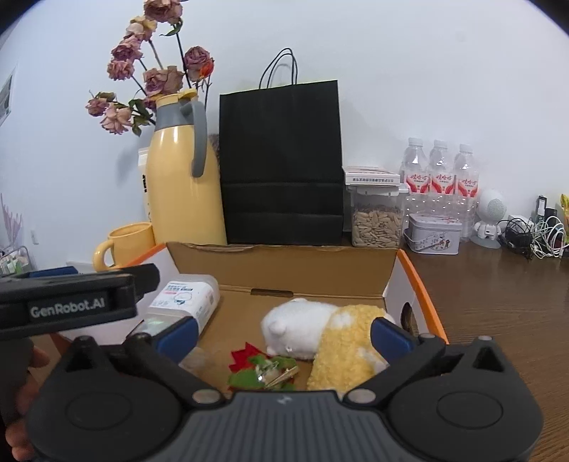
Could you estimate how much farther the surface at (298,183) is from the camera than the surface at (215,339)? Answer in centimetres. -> I'd say 23.0 centimeters.
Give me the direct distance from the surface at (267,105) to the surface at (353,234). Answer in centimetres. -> Roughly 31.2 centimeters.
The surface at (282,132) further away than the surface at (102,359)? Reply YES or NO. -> YES
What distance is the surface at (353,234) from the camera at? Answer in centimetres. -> 50.8 centimeters or so.
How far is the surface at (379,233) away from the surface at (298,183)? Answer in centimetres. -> Around 18.3 centimeters.
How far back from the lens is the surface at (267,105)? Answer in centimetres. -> The camera is 46.5 centimeters from the surface at (267,105).
